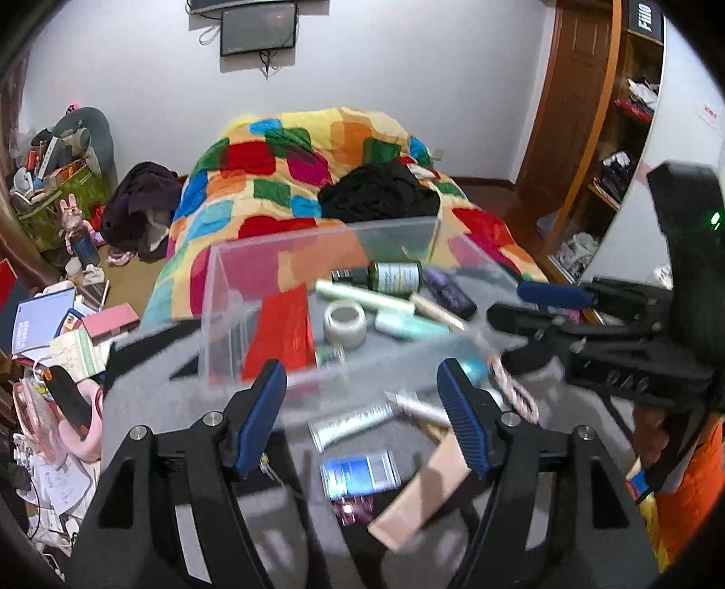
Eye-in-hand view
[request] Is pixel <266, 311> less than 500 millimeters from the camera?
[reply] yep
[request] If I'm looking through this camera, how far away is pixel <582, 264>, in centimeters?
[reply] Around 116.2 centimeters.
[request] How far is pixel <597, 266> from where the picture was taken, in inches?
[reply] It's about 40.7 inches away.
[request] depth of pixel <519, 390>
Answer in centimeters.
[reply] The depth is 22.2 centimeters.
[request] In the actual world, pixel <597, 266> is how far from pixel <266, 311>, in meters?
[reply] It comes to 1.505 meters.
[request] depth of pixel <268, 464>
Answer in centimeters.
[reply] The camera is 16.3 centimeters from pixel <268, 464>.
